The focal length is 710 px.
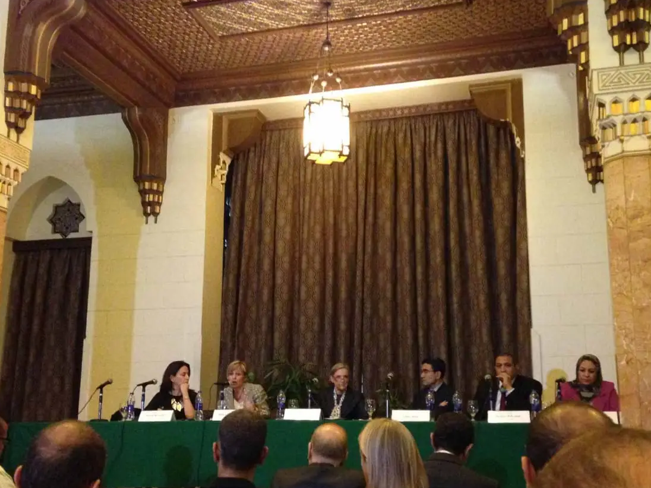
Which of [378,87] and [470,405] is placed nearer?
[470,405]

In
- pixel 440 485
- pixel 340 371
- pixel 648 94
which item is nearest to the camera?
pixel 440 485

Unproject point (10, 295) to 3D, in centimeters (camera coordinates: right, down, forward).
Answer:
(-420, 69, 950)

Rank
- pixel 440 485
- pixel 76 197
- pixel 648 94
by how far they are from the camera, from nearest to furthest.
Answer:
pixel 440 485 < pixel 648 94 < pixel 76 197

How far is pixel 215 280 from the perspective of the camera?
8.40 meters

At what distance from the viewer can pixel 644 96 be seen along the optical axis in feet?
16.0

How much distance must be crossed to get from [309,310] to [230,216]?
5.47 ft

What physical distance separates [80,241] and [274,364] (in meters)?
3.48

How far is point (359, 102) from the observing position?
8414mm

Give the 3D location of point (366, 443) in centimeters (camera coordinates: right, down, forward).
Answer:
(16, 79, 277)

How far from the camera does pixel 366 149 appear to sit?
8.60 metres

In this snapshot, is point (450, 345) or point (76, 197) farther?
point (76, 197)

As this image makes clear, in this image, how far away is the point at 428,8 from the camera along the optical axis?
7.11 metres

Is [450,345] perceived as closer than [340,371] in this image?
No

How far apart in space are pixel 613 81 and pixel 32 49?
4.86 m

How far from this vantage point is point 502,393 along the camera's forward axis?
6.08 meters

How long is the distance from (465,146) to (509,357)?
3.01 metres

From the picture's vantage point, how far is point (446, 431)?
3.33 meters

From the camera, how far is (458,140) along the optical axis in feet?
27.3

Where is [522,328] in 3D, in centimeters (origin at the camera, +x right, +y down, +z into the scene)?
(210, 90, 747)

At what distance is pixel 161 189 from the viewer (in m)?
8.39

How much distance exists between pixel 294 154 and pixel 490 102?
2.48 m

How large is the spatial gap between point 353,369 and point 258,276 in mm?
1646
